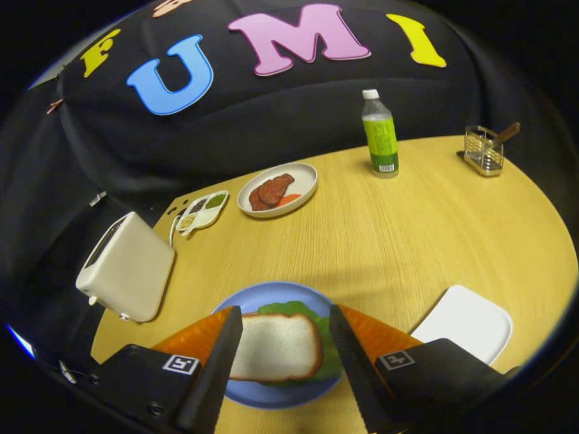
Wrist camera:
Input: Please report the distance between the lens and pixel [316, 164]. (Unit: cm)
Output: around 58.3 centimeters
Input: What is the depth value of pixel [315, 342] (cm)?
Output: around 17.7 centimeters
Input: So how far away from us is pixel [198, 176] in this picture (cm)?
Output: around 76.1 centimeters
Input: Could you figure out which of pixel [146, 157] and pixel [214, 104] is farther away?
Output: pixel [146, 157]
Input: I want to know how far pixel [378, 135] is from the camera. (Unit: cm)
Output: around 33.4 centimeters
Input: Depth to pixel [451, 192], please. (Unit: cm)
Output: around 29.9 centimeters
